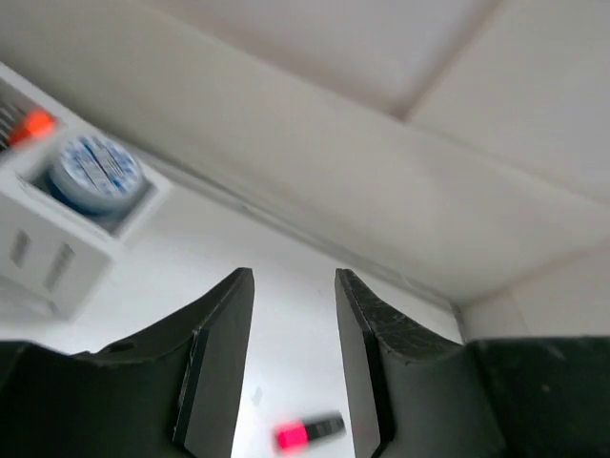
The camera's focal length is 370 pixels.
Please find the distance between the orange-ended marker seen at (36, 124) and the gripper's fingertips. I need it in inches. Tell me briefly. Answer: Around 11.8in to the orange-ended marker seen at (36, 124).
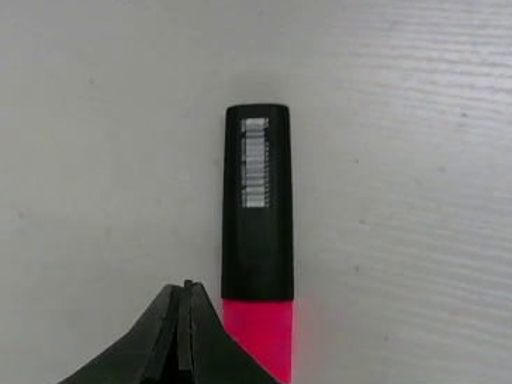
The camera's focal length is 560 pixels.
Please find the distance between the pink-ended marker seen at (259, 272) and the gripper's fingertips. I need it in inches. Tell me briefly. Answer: Around 2.3in to the pink-ended marker seen at (259, 272).
